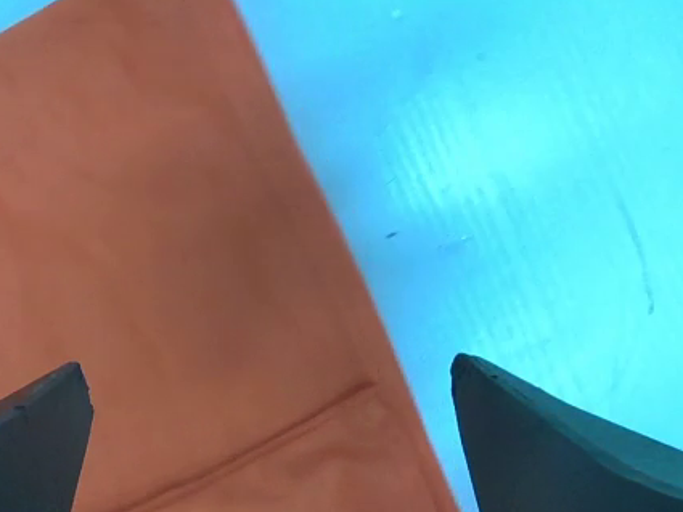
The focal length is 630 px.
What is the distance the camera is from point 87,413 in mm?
140

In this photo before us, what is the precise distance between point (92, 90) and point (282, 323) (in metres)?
0.12

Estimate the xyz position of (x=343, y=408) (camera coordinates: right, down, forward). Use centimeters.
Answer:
(0.0, 6.6, 26.9)

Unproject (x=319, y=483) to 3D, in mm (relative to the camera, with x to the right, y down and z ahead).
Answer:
(-10, 102, 275)

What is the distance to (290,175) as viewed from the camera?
0.26 m

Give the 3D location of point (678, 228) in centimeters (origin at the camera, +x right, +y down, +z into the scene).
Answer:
(13.2, -1.0, 26.2)

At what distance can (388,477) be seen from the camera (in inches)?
10.78

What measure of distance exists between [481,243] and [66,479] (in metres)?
0.19

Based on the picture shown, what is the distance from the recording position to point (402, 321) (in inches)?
10.46

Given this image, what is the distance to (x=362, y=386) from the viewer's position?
26.8 centimetres

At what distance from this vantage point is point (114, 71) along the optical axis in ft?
0.83

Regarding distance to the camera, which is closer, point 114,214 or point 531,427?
point 531,427

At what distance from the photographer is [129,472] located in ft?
0.89

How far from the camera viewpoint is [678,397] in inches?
10.63

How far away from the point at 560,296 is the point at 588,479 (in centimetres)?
18.6

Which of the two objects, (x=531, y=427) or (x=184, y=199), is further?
(x=184, y=199)

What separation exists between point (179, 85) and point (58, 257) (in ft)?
0.30

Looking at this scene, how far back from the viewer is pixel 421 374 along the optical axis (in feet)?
0.88

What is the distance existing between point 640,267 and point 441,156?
9.2 centimetres

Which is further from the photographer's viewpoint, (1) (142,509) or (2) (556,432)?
(1) (142,509)

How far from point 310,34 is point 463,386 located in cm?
16.4
